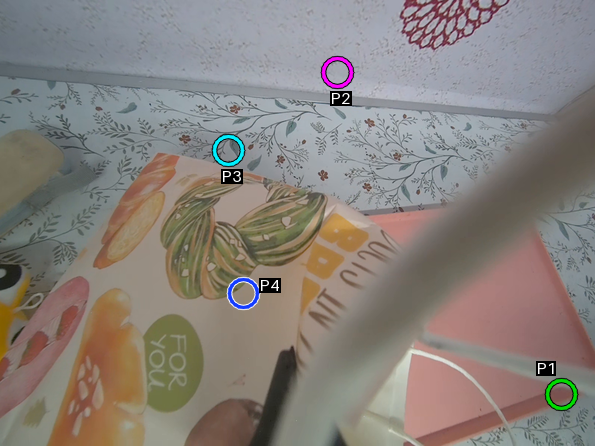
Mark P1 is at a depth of 0.348 meters.
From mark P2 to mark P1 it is 0.566 meters.
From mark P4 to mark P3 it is 0.300 meters.
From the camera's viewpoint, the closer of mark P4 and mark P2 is mark P4.
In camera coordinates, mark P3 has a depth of 0.375 meters.
